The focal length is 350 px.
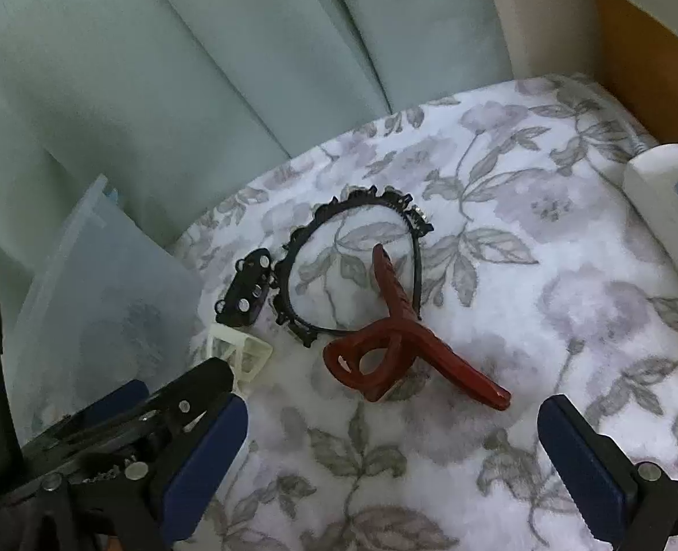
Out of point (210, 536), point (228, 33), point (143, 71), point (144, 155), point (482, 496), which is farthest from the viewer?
point (144, 155)

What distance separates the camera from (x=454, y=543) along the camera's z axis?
0.127 meters

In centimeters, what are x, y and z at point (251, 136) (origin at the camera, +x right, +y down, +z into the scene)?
(-9.8, -14.9, 35.3)

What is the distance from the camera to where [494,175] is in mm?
231

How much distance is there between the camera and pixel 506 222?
206mm

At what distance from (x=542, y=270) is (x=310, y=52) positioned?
247 mm

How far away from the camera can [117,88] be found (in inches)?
10.31

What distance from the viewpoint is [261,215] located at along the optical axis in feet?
1.221

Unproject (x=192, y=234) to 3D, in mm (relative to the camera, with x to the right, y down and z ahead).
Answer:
(-200, -57, 448)

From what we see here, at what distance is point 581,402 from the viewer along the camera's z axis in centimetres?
13.1

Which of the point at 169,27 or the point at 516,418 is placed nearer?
the point at 516,418

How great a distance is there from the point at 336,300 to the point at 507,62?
27.9 centimetres

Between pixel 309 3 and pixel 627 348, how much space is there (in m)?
0.313

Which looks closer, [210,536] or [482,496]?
[482,496]

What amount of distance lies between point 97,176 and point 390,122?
1.208ft

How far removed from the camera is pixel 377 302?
229 mm

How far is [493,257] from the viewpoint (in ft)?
0.652
